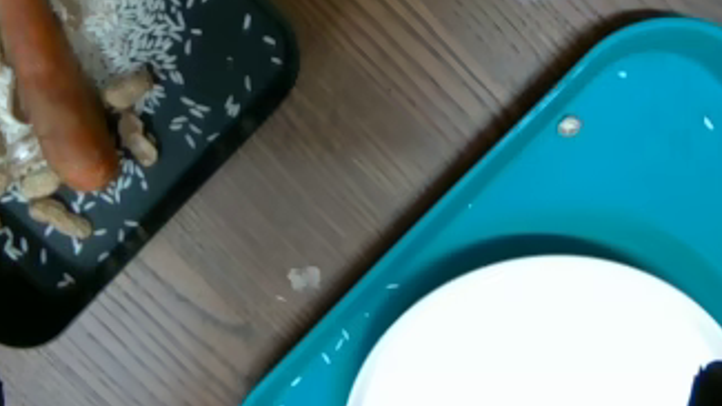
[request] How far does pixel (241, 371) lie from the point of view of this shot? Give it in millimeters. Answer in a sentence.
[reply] The camera's distance to pixel (241, 371) comes out to 354 millimeters.
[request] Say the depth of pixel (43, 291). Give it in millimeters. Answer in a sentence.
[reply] Pixel (43, 291) has a depth from the camera of 343 millimeters.
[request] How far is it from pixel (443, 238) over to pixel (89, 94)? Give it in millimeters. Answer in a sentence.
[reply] The direct distance between pixel (443, 238) and pixel (89, 94) works out to 168 millimeters.
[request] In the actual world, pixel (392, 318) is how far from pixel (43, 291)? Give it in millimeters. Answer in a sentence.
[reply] From pixel (392, 318) to pixel (43, 291) it is 165 millimeters.
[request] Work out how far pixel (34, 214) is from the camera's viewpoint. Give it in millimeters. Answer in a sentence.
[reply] Pixel (34, 214) has a depth from the camera of 331 millimeters.
